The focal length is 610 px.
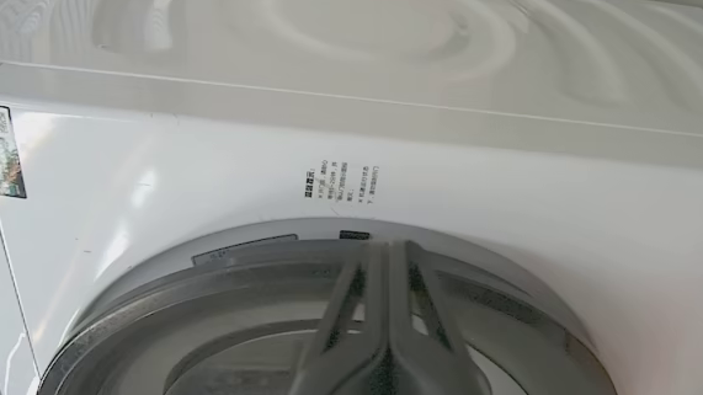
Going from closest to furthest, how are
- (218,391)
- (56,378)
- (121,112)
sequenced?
(121,112) < (56,378) < (218,391)

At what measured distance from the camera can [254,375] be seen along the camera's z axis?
1.688 ft

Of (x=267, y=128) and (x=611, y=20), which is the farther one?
(x=611, y=20)

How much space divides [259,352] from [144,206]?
0.517 ft

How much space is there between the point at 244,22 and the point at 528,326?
0.328m

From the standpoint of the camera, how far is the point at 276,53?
452mm

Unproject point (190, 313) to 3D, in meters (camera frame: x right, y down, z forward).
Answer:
(-0.110, 0.078, 0.414)

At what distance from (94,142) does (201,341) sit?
6.56 inches

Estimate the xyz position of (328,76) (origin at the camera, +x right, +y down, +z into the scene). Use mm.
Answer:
(-17, -87, 429)

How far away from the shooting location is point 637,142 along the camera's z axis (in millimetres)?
401

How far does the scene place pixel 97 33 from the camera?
0.447 metres

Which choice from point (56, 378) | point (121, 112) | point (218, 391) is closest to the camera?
point (121, 112)

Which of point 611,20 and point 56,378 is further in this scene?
point 611,20

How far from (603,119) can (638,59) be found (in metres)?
0.149

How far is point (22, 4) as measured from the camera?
476mm

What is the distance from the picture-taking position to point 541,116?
41.5cm

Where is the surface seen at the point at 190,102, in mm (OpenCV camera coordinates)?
(-105, -61, 386)

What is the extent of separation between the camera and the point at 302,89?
0.409 metres

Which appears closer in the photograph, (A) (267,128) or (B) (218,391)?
(A) (267,128)

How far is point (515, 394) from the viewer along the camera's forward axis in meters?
0.458

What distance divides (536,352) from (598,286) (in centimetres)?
7.3

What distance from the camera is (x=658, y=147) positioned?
399mm

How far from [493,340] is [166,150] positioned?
0.256 m
